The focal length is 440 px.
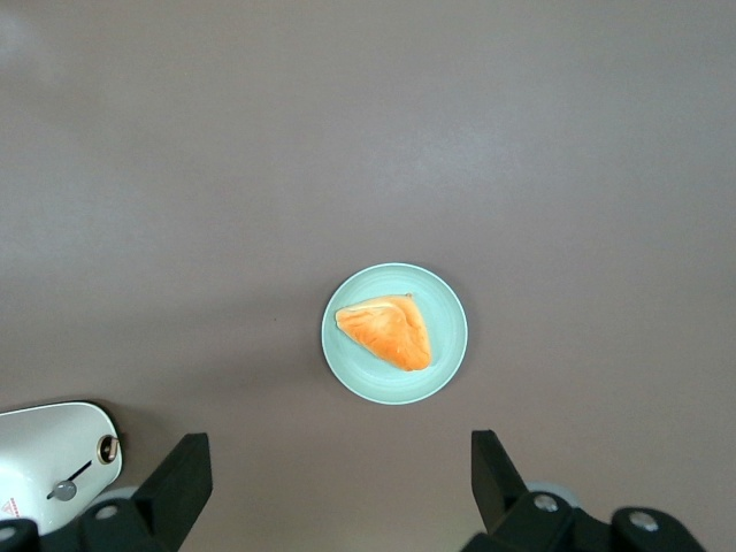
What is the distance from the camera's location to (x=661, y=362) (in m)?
0.637

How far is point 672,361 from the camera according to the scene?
0.637 meters

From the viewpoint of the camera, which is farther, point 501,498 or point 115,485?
point 115,485

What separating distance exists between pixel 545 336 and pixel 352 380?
11.15 inches

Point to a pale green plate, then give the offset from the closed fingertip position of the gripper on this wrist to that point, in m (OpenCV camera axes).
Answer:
(443, 293), offset (0.107, -0.030, 0.461)

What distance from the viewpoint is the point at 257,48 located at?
0.590 m

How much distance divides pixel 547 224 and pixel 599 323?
0.162m

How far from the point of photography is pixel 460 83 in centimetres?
59.3

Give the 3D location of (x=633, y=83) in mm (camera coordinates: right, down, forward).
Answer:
(350, -261, 592)

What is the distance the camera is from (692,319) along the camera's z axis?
629 millimetres

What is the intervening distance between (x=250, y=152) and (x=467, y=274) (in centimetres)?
34.4

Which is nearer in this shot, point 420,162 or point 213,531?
point 420,162

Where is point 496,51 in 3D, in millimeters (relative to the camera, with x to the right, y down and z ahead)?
(164, -302, 588)

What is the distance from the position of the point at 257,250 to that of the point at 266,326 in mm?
109

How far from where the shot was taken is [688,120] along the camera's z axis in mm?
597

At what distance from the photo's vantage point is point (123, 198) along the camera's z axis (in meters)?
0.613

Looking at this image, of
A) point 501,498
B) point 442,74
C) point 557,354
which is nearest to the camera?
point 501,498

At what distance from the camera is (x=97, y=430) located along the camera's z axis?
604mm
